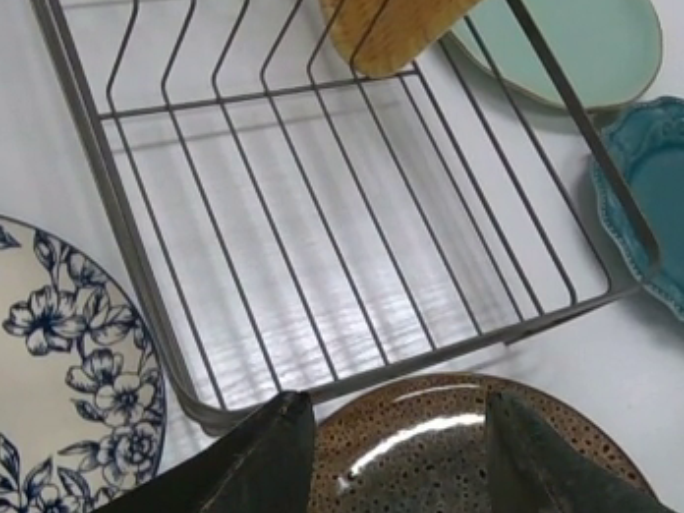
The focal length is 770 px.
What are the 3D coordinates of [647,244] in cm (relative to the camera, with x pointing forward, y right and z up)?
(47.4, 19.4, 0.8)

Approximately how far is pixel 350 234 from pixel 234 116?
104 mm

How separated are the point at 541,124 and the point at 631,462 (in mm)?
253

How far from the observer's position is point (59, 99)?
469 mm

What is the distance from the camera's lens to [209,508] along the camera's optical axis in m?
0.087

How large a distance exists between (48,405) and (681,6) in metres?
0.595

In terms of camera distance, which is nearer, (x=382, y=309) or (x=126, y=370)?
(x=126, y=370)

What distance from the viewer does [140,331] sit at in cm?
39.4

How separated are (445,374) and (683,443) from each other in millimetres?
167

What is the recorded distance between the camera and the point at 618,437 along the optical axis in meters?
0.444

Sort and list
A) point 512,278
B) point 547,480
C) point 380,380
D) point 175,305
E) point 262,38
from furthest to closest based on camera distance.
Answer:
point 262,38 > point 512,278 > point 175,305 > point 380,380 > point 547,480

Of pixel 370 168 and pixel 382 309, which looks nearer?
pixel 382 309

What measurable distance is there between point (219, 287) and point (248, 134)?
10.7 centimetres

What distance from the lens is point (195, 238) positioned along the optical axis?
445 mm

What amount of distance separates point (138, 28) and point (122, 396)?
0.804ft

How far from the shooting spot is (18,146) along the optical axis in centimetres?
44.9

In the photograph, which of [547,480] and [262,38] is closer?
[547,480]

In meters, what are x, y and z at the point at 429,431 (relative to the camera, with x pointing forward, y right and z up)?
(0.402, 0.047, -0.093)

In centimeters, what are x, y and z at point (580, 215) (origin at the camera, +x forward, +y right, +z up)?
(52.1, 16.5, 2.9)

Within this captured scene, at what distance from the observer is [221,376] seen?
1.344 ft

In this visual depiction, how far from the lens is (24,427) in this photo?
0.372 metres

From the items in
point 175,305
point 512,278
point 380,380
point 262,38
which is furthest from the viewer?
point 262,38

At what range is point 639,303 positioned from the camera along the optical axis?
49.6 centimetres
